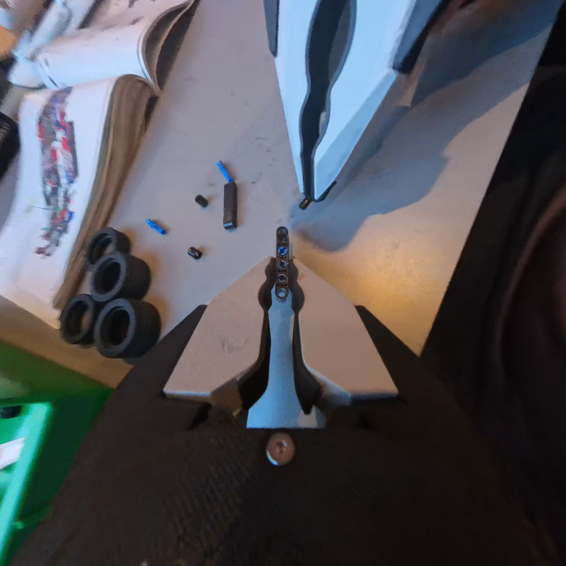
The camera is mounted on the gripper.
Q: How far is the point at column 154, row 174 from where the picture was taken?
A: Estimated at 23.3cm.
Q: Distance of the point at column 359, row 251 from the lens?
A: It's roughly 14.5cm from the lens.
Q: how far away is the point at column 433, row 334 from the camera in this shot
A: Depth: 19.8cm.
Q: Given the point at column 399, row 26 and the point at column 71, row 225, return the one farther from the camera.
A: The point at column 71, row 225, it's more distant.
Q: Depth reading at the point at column 290, row 181?
A: It's about 17.5cm away.
Q: is the camera less than 10cm away from the point at column 243, row 249
True or false?
A: false
